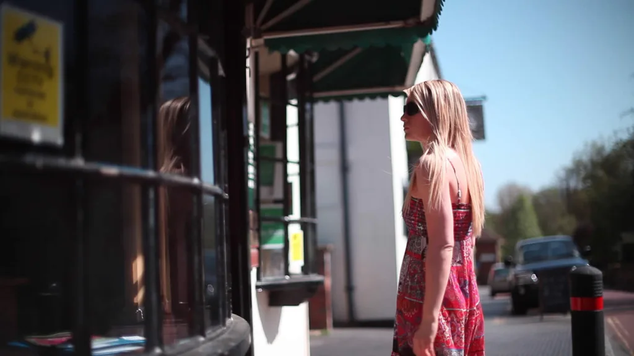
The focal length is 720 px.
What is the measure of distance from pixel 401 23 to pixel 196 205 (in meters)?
2.71

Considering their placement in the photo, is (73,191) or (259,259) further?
(259,259)

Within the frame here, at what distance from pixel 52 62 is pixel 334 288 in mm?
12338

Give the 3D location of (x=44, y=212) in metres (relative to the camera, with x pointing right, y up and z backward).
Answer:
(-1.02, -0.13, -2.70)

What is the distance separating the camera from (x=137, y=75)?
2590mm

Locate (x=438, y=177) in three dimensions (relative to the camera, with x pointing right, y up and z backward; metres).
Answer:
(0.46, 0.00, -2.70)

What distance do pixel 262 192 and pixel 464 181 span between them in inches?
150

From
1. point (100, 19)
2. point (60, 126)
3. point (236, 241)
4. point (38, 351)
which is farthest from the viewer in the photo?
point (236, 241)

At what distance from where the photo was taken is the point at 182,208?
112 inches

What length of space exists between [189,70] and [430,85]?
38.6 inches

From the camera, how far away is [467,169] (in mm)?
2914

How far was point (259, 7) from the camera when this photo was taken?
519 centimetres

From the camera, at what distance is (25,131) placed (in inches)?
75.3

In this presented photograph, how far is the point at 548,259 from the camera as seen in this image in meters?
17.5

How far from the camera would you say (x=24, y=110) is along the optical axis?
1916 millimetres

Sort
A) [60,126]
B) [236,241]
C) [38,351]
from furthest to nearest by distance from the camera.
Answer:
[236,241]
[38,351]
[60,126]

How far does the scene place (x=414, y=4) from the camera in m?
4.85

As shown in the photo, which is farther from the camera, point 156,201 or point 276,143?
point 276,143

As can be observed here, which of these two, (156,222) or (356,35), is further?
(356,35)

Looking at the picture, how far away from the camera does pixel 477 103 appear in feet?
29.3

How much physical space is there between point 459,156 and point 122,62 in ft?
4.48

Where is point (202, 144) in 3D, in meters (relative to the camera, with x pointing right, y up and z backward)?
(-0.51, 0.15, -3.21)

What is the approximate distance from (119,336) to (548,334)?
9822 mm
